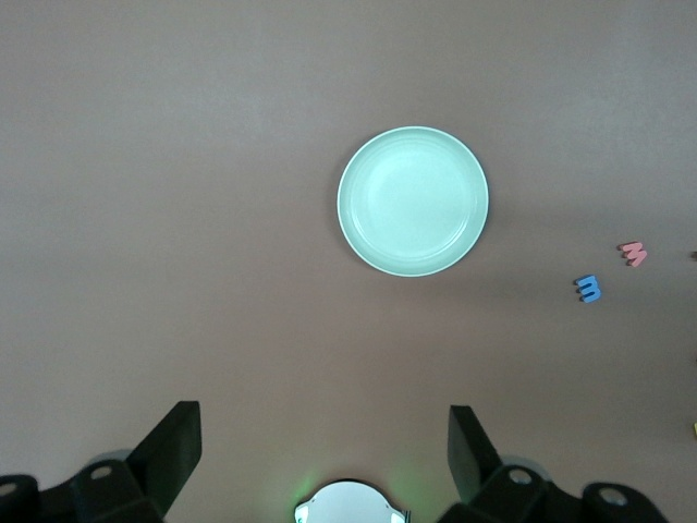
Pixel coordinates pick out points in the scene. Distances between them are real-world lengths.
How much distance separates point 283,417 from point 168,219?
0.360 m

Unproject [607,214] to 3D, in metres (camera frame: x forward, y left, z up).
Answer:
(0.574, -0.350, 0.071)

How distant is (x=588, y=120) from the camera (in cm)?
54.4

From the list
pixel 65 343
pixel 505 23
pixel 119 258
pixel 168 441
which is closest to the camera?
pixel 168 441

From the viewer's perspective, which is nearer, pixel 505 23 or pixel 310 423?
pixel 505 23

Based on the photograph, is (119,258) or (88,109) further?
(119,258)

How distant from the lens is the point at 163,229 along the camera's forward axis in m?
0.615

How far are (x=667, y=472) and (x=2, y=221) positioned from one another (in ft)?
3.631

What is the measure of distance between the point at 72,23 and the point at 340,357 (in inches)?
23.04

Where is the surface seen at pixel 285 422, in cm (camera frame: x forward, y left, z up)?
(69.0, 10.8, -25.6)

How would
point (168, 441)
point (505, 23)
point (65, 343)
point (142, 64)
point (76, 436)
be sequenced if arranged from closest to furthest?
point (168, 441)
point (505, 23)
point (142, 64)
point (65, 343)
point (76, 436)

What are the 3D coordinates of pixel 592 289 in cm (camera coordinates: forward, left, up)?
(59.7, -34.3, -3.3)

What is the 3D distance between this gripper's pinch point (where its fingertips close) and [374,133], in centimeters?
46.7

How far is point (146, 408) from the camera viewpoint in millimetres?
698

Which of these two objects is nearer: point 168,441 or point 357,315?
point 168,441

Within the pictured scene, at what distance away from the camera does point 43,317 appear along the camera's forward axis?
664mm

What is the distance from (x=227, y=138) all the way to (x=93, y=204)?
0.739 feet

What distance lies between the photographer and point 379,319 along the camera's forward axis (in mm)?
634

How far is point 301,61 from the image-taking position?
545 millimetres

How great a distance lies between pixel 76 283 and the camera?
2.118ft

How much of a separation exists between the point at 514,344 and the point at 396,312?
0.185 metres

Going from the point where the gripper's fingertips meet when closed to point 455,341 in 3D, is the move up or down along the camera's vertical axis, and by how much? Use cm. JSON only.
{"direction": "down", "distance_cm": 5.2}

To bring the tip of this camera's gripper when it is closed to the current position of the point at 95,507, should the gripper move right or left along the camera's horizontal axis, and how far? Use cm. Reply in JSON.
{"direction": "left", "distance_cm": 4.5}

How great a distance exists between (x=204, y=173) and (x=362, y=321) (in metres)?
0.312

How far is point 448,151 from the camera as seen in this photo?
556 mm

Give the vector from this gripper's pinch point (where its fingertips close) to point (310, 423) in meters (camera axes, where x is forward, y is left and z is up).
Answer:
(0.524, 0.057, -0.195)

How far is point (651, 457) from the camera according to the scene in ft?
2.204
